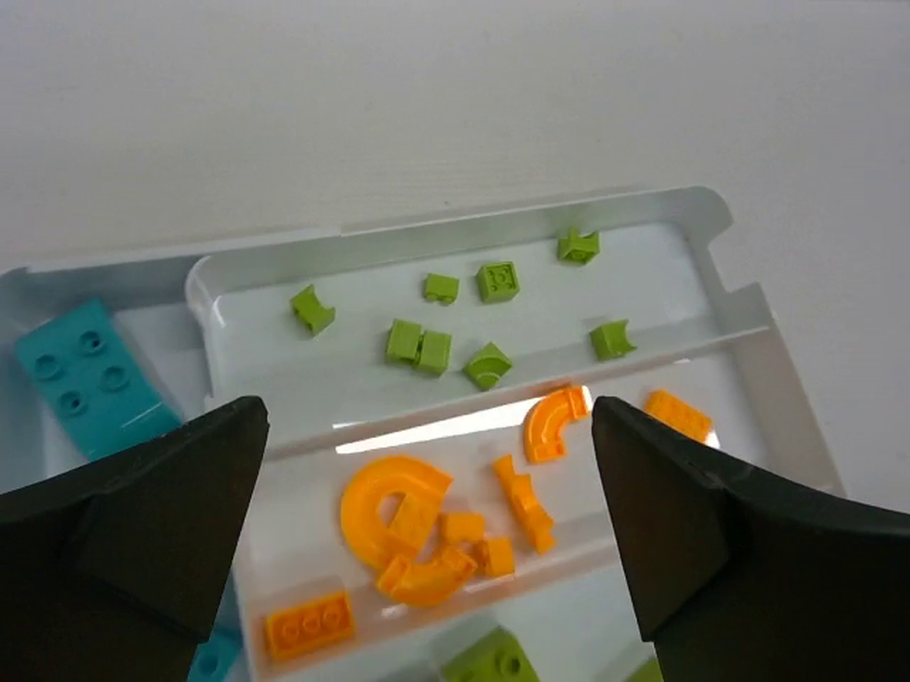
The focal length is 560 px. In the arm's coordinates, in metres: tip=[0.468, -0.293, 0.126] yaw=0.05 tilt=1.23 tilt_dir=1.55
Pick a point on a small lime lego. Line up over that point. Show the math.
Small lime lego: at (612, 344)
Going straight down, the gripper lands at: (398, 460)
Offset right in the picture: about 0.104 m
Offset up in the picture: about 0.059 m
Picture right, in the arm's axes = (cos(yaw), sin(yaw)) = (cos(0.05), sin(0.05)) = (0.999, 0.050)
Picture up, in the arm's axes = (-sin(yaw), cos(yaw)) = (-0.050, 0.999)
Move = offset right * picture right + offset up * picture up = 0.104 * (0.999, 0.050) + 0.059 * (-0.050, 0.999) = (0.101, 0.064) m
New position = tip + move = (0.468, -0.293) + (0.101, 0.064) = (0.569, -0.229) m
Distance to move = sqrt(0.101^2 + 0.064^2) = 0.120 m
Lined up already (within 0.02 m)? 0.120 >= 0.02, so no
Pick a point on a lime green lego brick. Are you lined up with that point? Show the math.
Lime green lego brick: at (498, 277)
Going straight down, the gripper lands at: (398, 460)
Offset right in the picture: about 0.045 m
Offset up in the picture: about 0.089 m
Picture right, in the arm's axes = (cos(yaw), sin(yaw)) = (cos(0.05), sin(0.05)) = (0.999, 0.050)
Picture up, in the arm's axes = (-sin(yaw), cos(yaw)) = (-0.050, 0.999)
Move = offset right * picture right + offset up * picture up = 0.045 * (0.999, 0.050) + 0.089 * (-0.050, 0.999) = (0.041, 0.091) m
New position = tip + move = (0.468, -0.293) + (0.041, 0.091) = (0.509, -0.202) m
Distance to move = sqrt(0.041^2 + 0.091^2) = 0.100 m
Lined up (within 0.02 m)? 0.100 >= 0.02, so no
